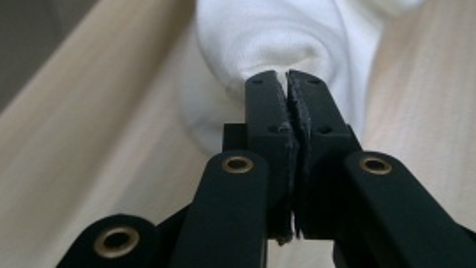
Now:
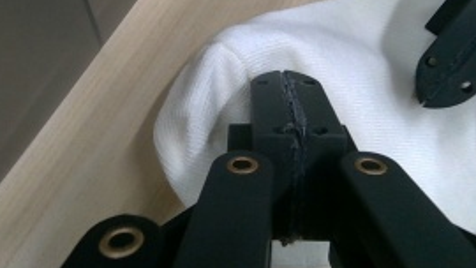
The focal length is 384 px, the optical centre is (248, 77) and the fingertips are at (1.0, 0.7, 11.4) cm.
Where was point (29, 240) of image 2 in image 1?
[4, 174]
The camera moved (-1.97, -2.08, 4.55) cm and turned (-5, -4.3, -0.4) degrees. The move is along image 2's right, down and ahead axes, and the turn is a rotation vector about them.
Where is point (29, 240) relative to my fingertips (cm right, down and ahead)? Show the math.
In image 1: (4, 174)
Lens distortion: small
Corrected for the turn = (4, 174) rotated by (5, 4.3, 0.4) degrees = (46, 134)
Parallax in y = 134 − 240 = -106 px
Pixels from centre = 134 − 77 = 57 px
Depth = (focal length × move down − pixels from centre × move ahead) / parallax = (384 × (-2.08) − 57 × 4.55) / (-106) = (-798.72 − 259.35) / (-106) = -1058.07 / (-106) = 10.0 cm
Right of the camera = (x − centre x) × depth / focal length = (29 − 248) × 10.0 / 384 = -5.7 cm
Down from the camera = (y − centre y) × depth / focal length = (240 − 77) × 10.0 / 384 = 4.2 cm
Offset = (right, down, depth) − fingertips = (-5.7, 4.2, 10.0) − (1.0, 0.7, 11.4) = (-6.7, 3.5, -1.4) cm
Between the fingers? no
